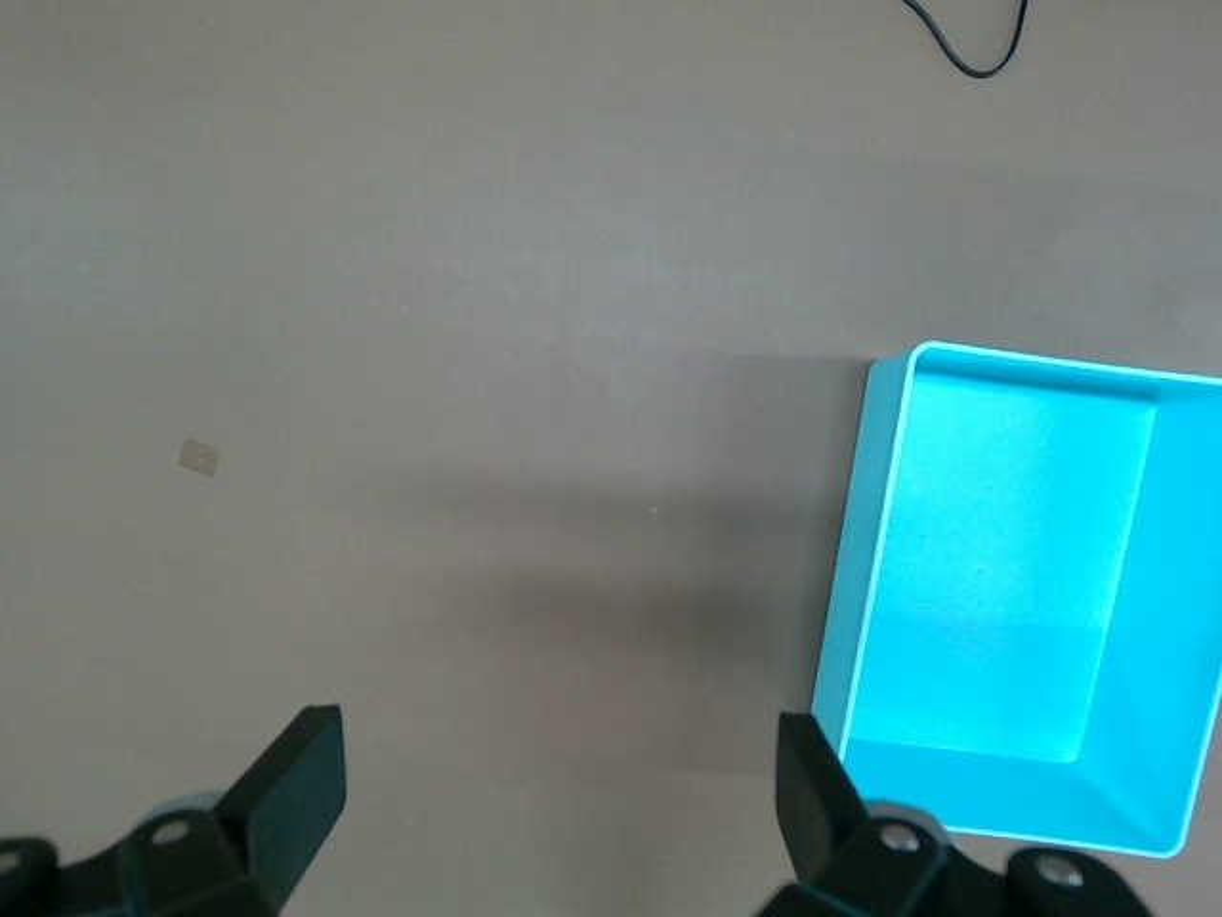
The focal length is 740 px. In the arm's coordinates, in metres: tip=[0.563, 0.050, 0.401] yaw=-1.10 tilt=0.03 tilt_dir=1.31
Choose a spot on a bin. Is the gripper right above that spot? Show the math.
Bin: at (858, 572)
Going straight down, the gripper lands at: (607, 488)
Error right in the picture ~ 0.174 m
Error up in the picture ~ -0.051 m
Picture right, in the arm's axes = (cos(yaw), sin(yaw)) = (cos(-1.10), sin(-1.10)) = (0.454, -0.891)
Picture up, in the arm's axes = (-sin(yaw), cos(yaw)) = (0.891, 0.454)
Move = error right * picture right + error up * picture up = 0.174 * (0.454, -0.891) + (-0.051) * (0.891, 0.454) = (0.034, -0.178) m
Target = tip + move = (0.563, 0.050) + (0.034, -0.178) = (0.597, -0.128) m
Distance to move = sqrt(0.034**2 + (-0.178)**2) = 0.181 m
Lined up (within 0.02 m)? 0.181 >= 0.02, so no
